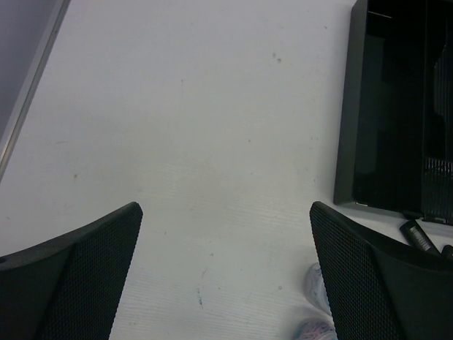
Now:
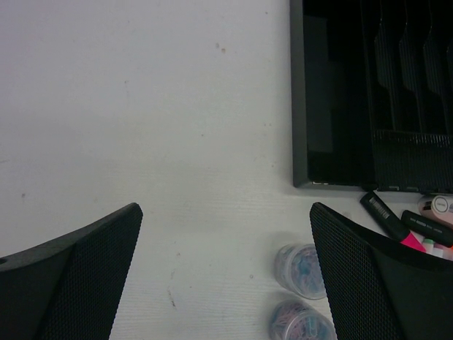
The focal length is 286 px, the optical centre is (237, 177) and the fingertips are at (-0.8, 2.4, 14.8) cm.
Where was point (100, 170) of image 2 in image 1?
[148, 162]
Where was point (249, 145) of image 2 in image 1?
[293, 156]
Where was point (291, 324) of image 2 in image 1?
out of view
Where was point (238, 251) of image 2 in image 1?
[270, 260]
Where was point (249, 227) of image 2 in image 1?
[284, 238]
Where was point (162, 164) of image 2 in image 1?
[207, 164]
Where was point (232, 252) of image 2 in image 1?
[264, 260]
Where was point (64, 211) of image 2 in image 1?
[110, 196]
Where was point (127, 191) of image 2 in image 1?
[171, 186]
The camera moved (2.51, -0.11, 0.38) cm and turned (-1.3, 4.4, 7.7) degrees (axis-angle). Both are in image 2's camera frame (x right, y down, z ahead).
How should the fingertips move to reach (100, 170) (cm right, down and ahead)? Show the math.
Match in image 1: (148, 162)
Lens distortion: small
With the camera's turn undone = (148, 162) rotated by (1.3, -4.4, -7.7) degrees = (122, 169)
Disparity in x = 122 − 100 = 22 px
Pixels from centre = 122 − 237 = -115 px
Depth = (focal length × move right − pixels from centre × move ahead) / disparity = (286 × 2.51 − (-115) × 0.38) / 22 = (717.86 − (-43.7)) / 22 = 761.56 / 22 = 34.6 cm
Right of the camera ≈ -16.8 cm
Down from the camera ≈ -0.8 cm
From the fingertips = (right, down, depth) − fingertips = (-16.8, -0.8, 34.6) − (-0.8, 2.4, 14.8) = (-16.0, -3.2, 19.8) cm
Would the fingertips close on that exact spot? no
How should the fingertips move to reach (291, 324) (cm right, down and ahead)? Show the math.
Match in image 1: out of view, so can't triangulate
Estimated depth ≈ 29.9 cm
Right of the camera ≈ 5.6 cm
Down from the camera ≈ 15.6 cm
From the fingertips = (right, down, depth) − fingertips = (5.6, 15.6, 29.9) − (-0.8, 2.4, 14.8) = (6.4, 13.2, 15.1) cm
Would the fingertips close on that exact spot? no
